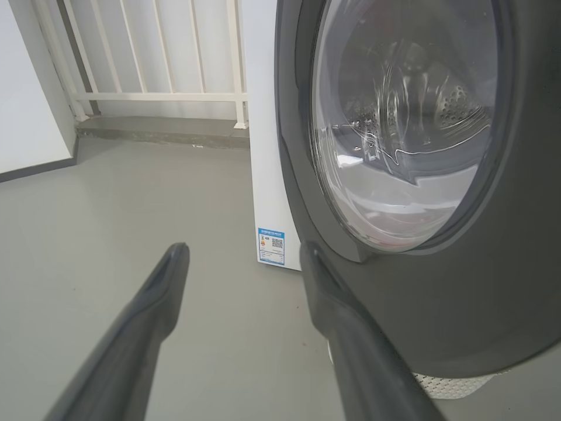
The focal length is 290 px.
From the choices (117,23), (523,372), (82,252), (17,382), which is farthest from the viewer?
(117,23)

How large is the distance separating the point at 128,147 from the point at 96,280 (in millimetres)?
914

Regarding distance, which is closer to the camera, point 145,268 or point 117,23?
point 145,268

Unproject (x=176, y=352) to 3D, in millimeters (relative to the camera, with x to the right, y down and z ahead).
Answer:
(-211, 289, 539)

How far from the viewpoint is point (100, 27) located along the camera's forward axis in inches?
47.84

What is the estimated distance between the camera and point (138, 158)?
126.2 cm

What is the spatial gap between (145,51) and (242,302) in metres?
1.275

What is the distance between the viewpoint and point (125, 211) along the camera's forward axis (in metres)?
0.903

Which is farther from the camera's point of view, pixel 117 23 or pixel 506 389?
pixel 117 23

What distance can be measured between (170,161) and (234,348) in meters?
0.946

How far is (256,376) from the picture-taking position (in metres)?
0.518

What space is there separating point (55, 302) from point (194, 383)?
1.321ft

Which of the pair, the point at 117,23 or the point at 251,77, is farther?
the point at 117,23

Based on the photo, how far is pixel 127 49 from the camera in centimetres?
127.9

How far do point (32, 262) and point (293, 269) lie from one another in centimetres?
72.2

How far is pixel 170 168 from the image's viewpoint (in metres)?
1.188

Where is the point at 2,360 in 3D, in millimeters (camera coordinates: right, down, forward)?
(-561, 305, 472)

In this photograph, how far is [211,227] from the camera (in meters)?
0.867

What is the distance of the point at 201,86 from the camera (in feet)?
4.283

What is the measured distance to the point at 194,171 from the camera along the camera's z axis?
1180mm

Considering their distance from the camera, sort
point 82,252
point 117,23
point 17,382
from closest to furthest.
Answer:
1. point 17,382
2. point 82,252
3. point 117,23

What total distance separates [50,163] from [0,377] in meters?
1.027

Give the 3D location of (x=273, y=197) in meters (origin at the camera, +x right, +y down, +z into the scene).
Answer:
(-0.016, -0.027, 0.632)
